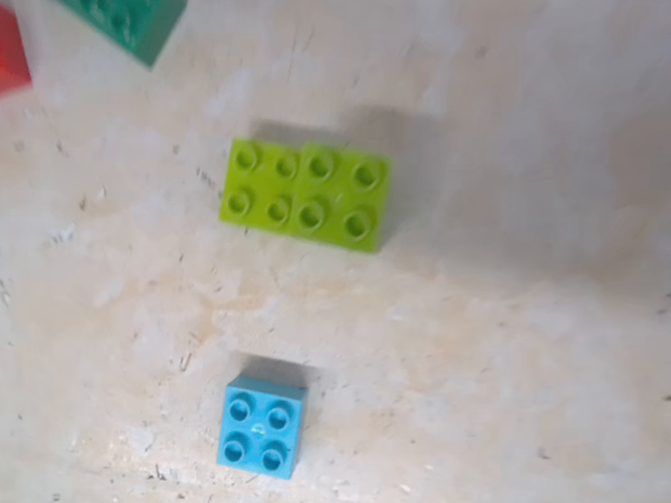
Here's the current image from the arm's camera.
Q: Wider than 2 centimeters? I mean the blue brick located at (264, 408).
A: yes
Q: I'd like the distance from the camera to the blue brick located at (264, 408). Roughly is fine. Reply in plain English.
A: From where the picture was taken, the blue brick located at (264, 408) is about 22 centimeters away.
